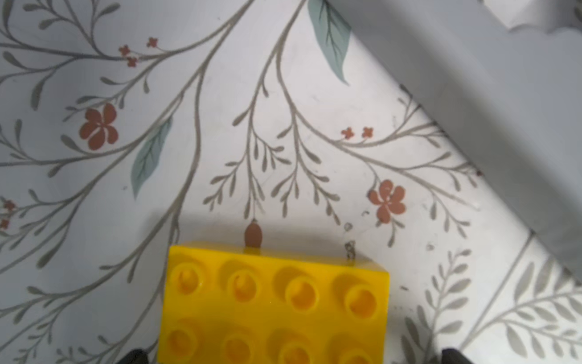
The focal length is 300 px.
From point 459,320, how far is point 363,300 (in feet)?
0.132

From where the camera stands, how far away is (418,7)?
0.269 feet

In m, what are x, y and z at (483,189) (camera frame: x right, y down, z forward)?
(0.065, 0.003, 0.102)

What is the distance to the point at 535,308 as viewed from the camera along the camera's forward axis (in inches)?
3.83

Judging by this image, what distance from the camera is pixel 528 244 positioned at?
0.099 m

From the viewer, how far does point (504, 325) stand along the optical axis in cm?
9.7

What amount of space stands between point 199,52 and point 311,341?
0.327 feet

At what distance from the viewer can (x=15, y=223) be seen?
11.0cm

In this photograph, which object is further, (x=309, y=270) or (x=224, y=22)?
(x=224, y=22)

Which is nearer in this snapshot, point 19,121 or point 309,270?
point 309,270

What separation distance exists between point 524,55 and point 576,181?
33 mm

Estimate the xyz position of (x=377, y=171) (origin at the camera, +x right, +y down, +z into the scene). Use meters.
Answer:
(0.030, -0.003, 0.104)

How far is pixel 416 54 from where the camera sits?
0.288 ft

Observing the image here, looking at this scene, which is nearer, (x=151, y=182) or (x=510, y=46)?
(x=510, y=46)

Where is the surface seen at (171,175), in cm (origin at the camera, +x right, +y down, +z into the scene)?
(-4.3, -0.2, 10.9)

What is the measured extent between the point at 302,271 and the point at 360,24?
0.252ft

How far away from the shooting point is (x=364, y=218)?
0.339 ft

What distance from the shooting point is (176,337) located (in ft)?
0.282

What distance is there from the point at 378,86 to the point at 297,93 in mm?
28

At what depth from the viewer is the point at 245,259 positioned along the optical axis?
0.284ft

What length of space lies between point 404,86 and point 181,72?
0.080 m
